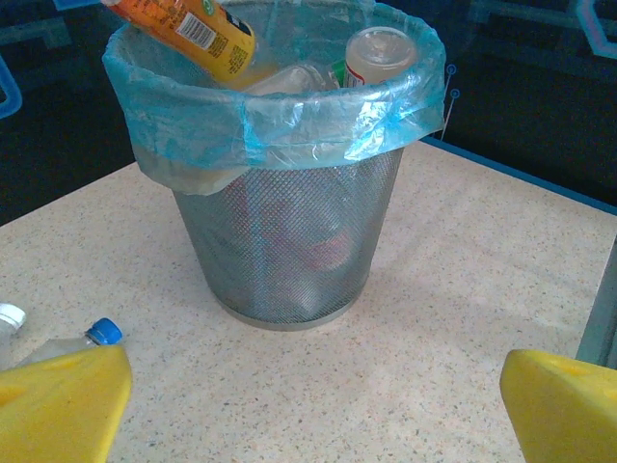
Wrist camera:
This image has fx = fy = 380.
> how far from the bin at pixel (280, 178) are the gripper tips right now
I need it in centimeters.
Around 19.1 centimeters, I'd say.
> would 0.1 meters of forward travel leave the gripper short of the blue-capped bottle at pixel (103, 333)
yes
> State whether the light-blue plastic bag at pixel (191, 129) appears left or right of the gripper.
I'm going with left.
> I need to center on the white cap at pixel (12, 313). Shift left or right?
Pretty sure it's left.
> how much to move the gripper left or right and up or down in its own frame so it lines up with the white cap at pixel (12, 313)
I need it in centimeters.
The gripper should go 31.6 centimeters to the left and 18.1 centimeters down.
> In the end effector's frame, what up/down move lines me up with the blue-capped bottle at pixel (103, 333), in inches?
Shift 7.6 inches down.
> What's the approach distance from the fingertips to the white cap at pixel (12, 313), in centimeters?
23.4 centimeters in the pointing direction.
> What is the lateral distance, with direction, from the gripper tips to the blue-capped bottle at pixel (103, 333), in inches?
Best guess: 8.4 inches to the left.
